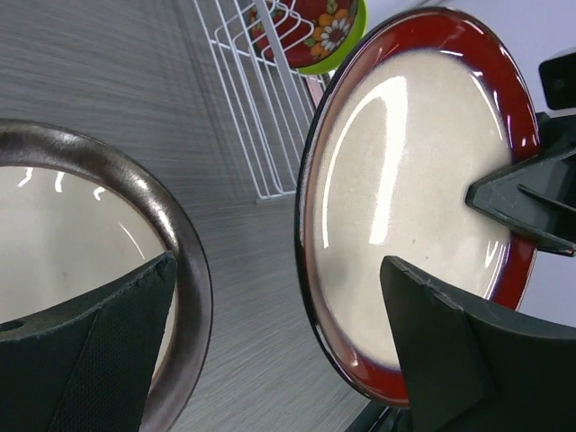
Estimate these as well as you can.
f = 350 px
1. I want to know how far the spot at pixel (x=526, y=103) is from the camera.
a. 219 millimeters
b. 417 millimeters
a.
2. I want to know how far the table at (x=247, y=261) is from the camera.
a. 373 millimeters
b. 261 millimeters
a.
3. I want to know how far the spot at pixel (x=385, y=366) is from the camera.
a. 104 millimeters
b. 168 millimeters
b.
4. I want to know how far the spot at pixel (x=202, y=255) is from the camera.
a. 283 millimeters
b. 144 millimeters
a.
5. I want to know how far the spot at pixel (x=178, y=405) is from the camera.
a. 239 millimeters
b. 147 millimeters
a.
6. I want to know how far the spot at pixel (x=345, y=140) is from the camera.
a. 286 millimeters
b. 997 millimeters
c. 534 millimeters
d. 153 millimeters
d.
